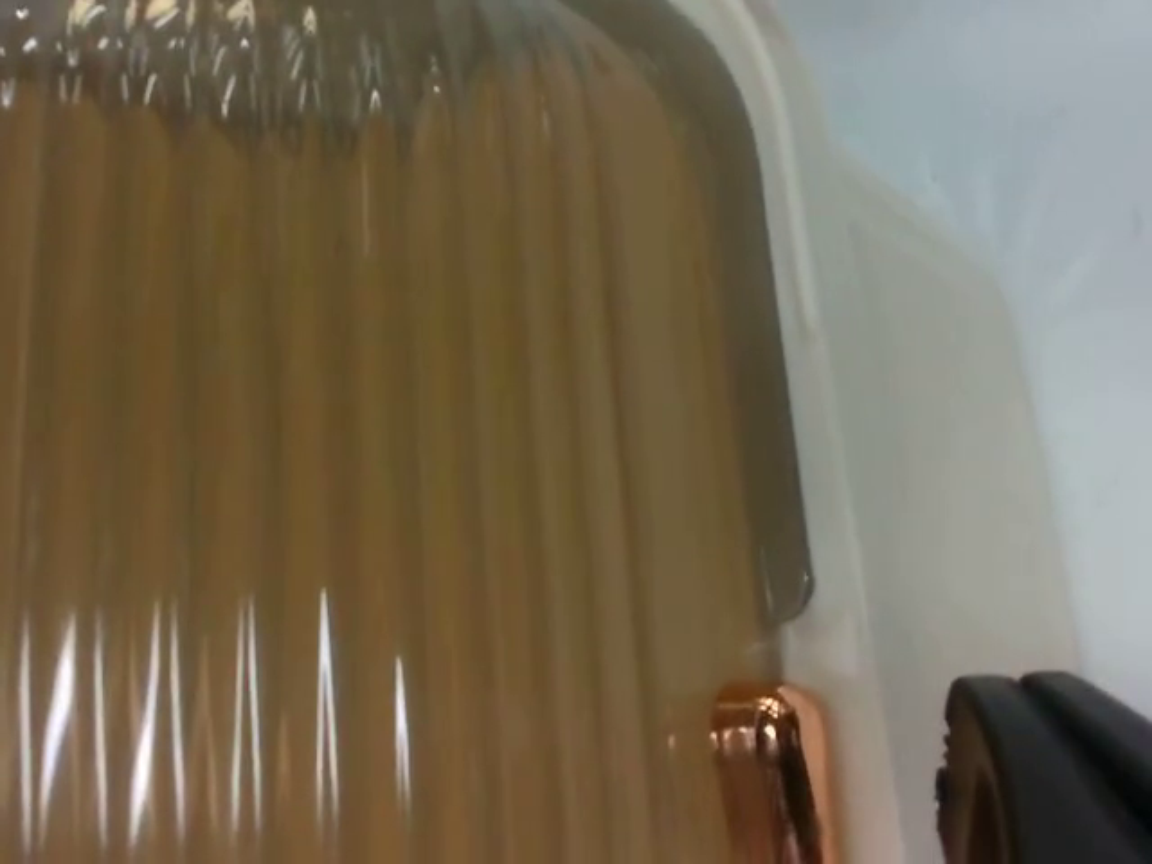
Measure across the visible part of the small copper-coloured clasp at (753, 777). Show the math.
Real size ≈ 1.3 cm
Edges: (720, 784), (805, 768)
Apparent size = sqrt((805 - 720)^2 + (784 - 768)^2) = 86 px
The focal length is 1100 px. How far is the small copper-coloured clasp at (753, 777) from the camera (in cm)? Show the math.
Distance from the camera = focal length * real size / apparent size = 1100 * 1.3 / 86 = 16.6 cm
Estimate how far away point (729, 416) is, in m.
0.18
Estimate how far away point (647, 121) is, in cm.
19.4
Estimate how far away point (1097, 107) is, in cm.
27.3
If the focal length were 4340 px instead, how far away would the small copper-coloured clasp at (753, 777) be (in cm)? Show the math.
Distance from the camera = focal length * real size / apparent size = 4340 * 1.3 / 86 = 65.6 cm
